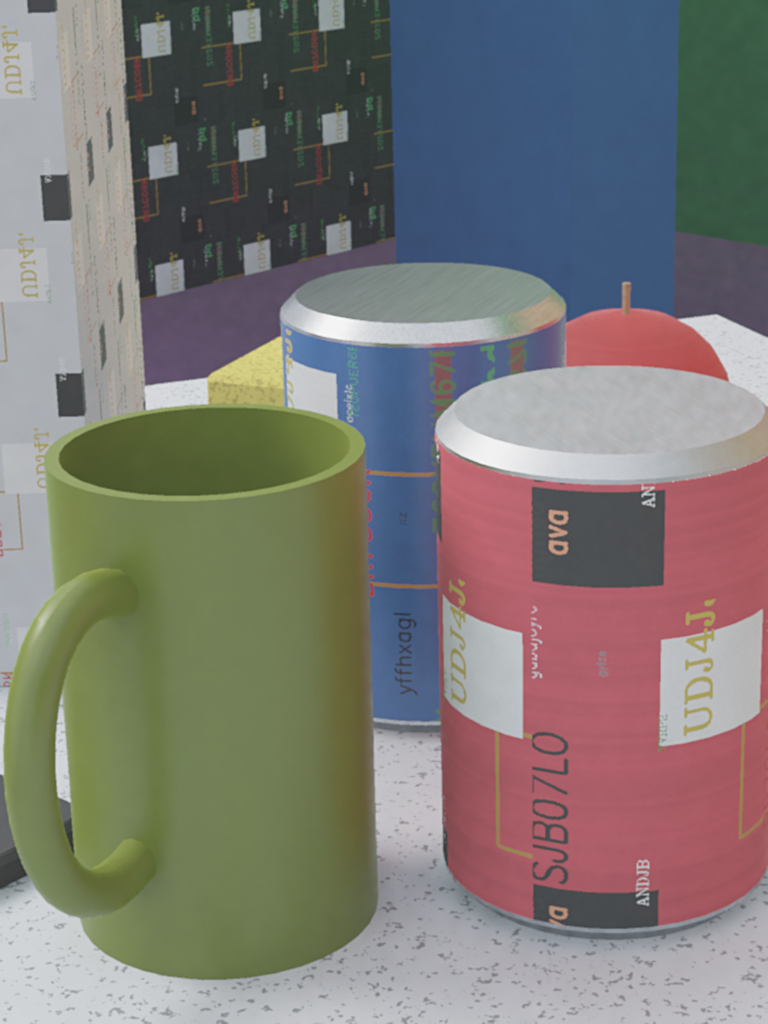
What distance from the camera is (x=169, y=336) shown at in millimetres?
3409

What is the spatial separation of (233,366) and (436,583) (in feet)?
0.820

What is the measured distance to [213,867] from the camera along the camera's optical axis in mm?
465

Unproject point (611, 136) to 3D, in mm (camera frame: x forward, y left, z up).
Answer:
(2651, -268, 442)

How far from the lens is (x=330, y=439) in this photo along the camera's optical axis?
0.487m

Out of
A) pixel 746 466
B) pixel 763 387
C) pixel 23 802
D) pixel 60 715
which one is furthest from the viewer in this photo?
pixel 763 387

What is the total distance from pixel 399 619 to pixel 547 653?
115 millimetres

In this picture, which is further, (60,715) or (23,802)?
(60,715)

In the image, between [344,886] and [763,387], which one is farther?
[763,387]

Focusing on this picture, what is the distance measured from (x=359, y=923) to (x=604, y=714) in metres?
0.074

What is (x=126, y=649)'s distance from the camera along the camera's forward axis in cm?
45.3

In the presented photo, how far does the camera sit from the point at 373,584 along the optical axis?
1.880 ft

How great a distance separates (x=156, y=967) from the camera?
1.564 feet

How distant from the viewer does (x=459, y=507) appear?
46.9cm

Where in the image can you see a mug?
[202, 691]

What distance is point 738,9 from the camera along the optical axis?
380.3cm

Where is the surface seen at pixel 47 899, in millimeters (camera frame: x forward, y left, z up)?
(444, 66, -76)

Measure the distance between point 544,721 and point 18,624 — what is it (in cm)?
20.0
